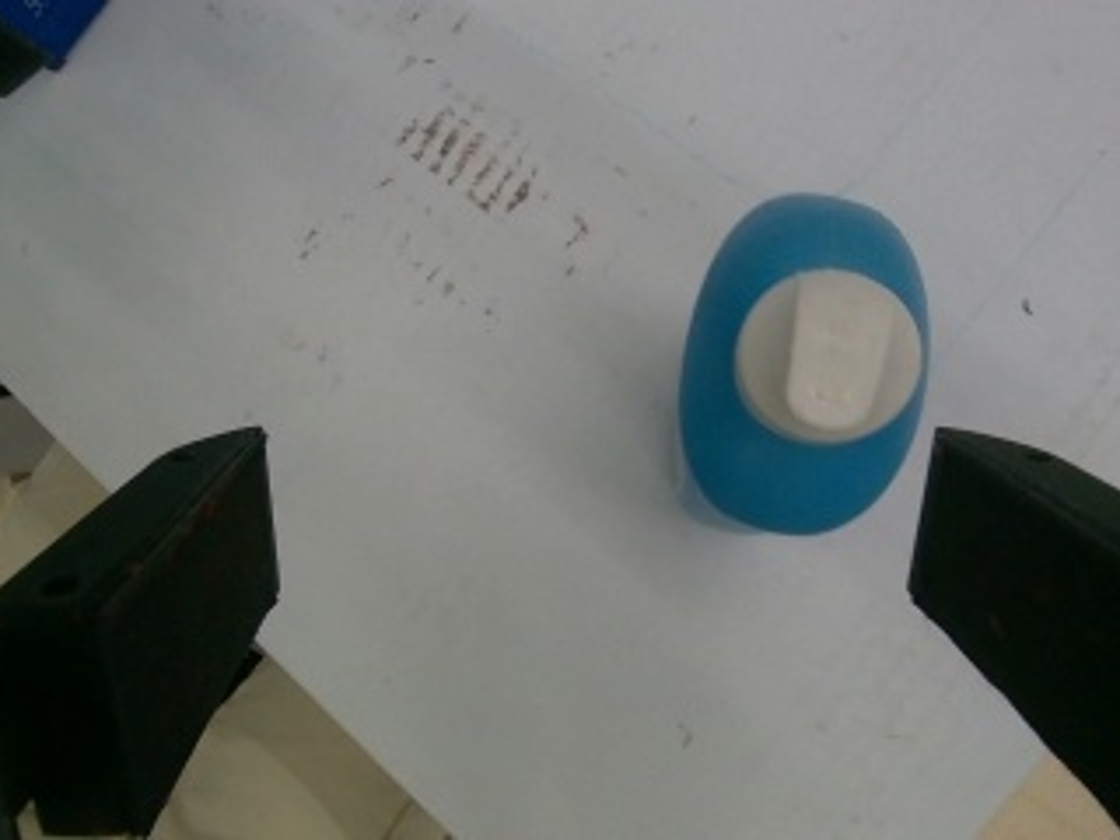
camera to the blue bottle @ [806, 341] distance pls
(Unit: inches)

It's roughly 5.3 in from the lens.

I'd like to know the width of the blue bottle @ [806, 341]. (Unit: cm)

The blue bottle @ [806, 341]: about 5.0 cm.

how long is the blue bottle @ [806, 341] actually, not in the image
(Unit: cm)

It's 7.6 cm long.

